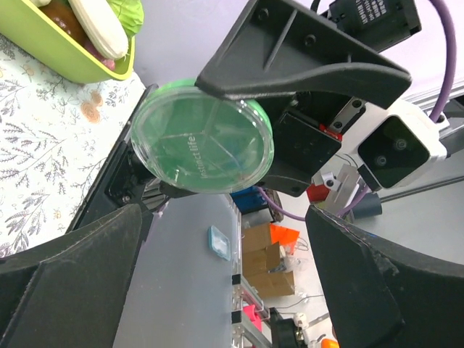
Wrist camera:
range to the green container at pixel (25, 25) from gripper tips:
35.6 centimeters
